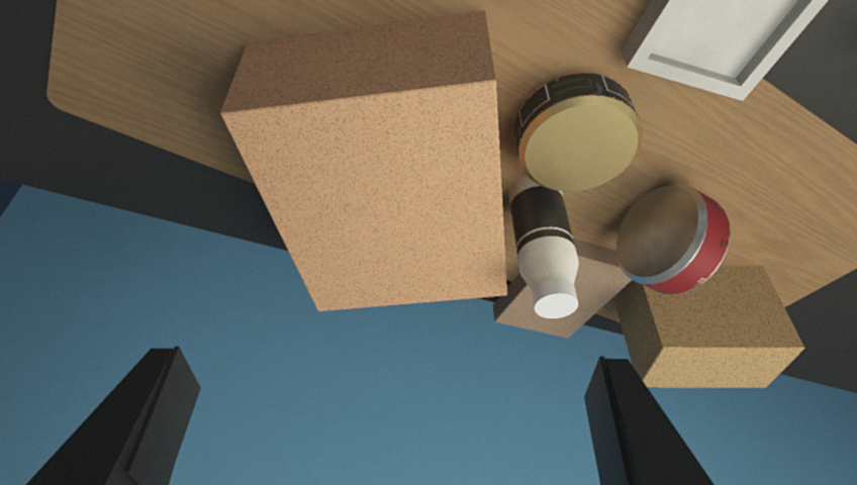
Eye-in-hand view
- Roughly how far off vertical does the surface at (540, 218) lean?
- 0 degrees
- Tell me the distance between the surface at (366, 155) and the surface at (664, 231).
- 0.24 meters
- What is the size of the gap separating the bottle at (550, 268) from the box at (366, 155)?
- 0.01 meters
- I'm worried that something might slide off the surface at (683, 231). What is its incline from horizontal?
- 90 degrees
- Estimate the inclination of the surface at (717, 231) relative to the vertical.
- 30 degrees
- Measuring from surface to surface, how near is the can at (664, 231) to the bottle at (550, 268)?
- 0.05 meters
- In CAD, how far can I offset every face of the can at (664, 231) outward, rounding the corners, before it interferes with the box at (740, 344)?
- 0.05 meters
